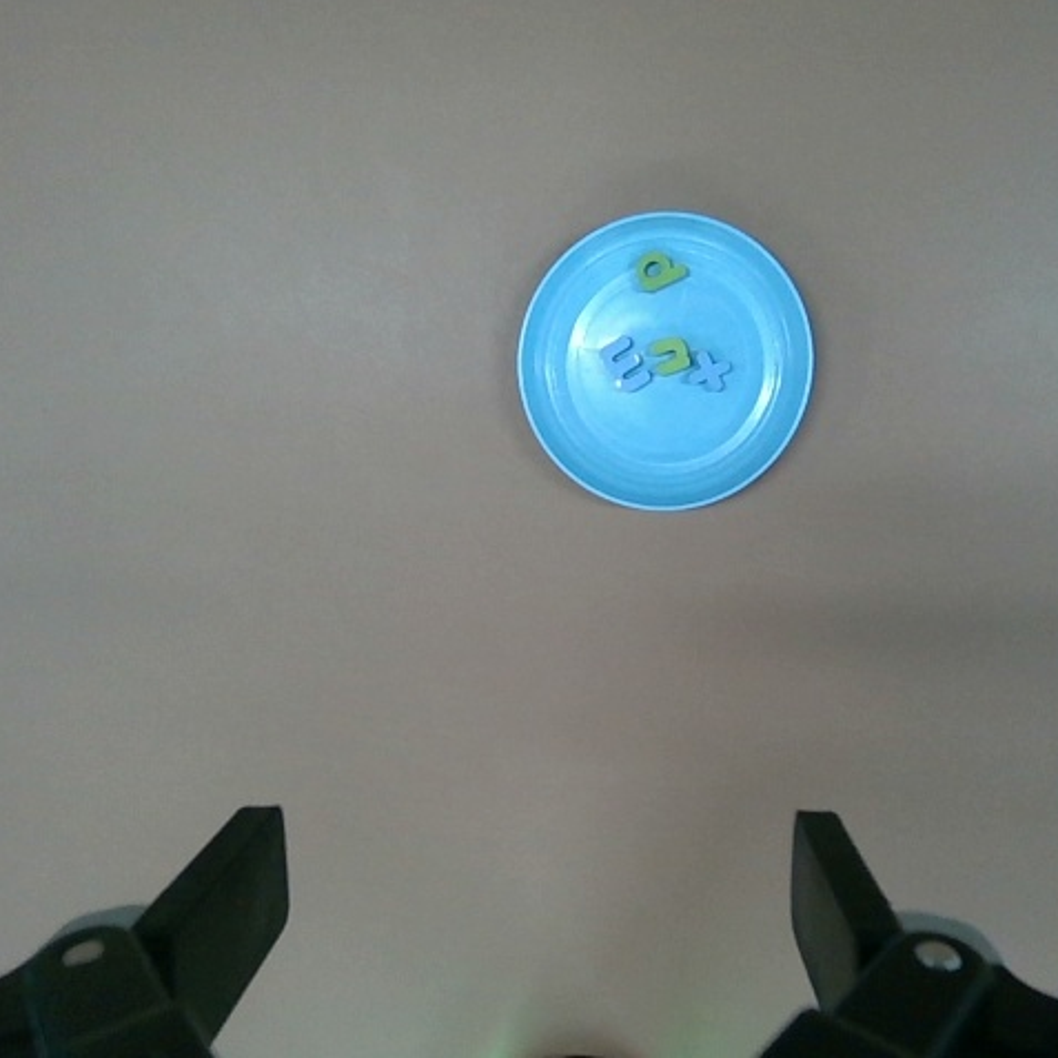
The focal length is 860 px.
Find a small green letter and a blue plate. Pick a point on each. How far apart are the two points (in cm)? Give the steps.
Small green letter: at (657, 271), depth ~ 58.7 cm
Blue plate: at (666, 336), depth ~ 59.6 cm
Gap across the image ~ 4.2 cm
Depth gap = 59.6 - 58.7 = 0.9 cm
Total distance = sqrt(gap across the image**2 + depth gap**2) = sqrt(4.2**2 + 0.9**2) = 4.3 cm
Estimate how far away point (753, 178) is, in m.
0.580
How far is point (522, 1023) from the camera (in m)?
0.706
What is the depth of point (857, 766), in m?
0.646
